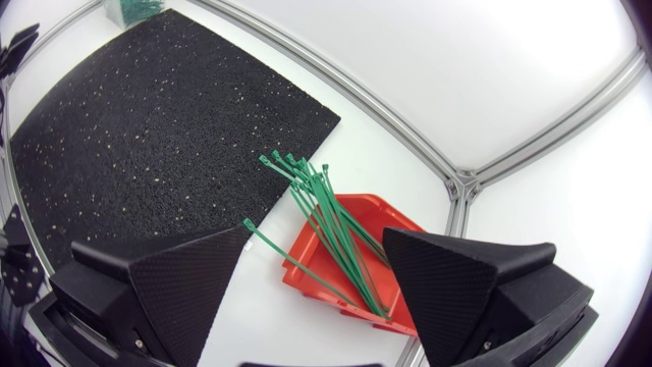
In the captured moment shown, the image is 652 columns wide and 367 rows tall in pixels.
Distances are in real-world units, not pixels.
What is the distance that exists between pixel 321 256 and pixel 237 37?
538 millimetres

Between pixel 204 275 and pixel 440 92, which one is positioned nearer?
pixel 204 275

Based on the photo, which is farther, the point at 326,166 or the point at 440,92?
the point at 440,92

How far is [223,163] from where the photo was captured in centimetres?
34.4

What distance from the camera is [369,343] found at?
12.33 inches

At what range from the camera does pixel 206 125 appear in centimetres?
35.7

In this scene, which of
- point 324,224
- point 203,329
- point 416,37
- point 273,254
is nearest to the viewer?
point 203,329

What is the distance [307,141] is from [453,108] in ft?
1.112

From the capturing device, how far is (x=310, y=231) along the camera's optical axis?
29.8 cm

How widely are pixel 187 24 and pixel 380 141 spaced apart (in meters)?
0.571

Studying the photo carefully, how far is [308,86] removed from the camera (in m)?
0.500

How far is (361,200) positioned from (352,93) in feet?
1.045

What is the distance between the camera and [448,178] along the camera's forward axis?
1.775 ft

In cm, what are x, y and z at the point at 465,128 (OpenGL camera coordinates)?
(35.0, 10.1, -46.0)

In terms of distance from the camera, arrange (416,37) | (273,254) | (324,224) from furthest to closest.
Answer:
(416,37)
(273,254)
(324,224)

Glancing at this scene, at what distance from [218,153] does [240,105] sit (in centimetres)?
10.8

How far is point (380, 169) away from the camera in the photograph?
47.5 centimetres

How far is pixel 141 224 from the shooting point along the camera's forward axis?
0.257 m

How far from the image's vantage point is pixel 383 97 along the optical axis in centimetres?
52.5

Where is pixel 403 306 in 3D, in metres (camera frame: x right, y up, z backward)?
(0.150, -0.230, -0.328)

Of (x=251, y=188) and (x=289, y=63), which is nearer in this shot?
(x=251, y=188)

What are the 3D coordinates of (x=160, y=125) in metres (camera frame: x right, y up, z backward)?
(-0.265, 0.078, -0.324)

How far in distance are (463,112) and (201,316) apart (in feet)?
1.827
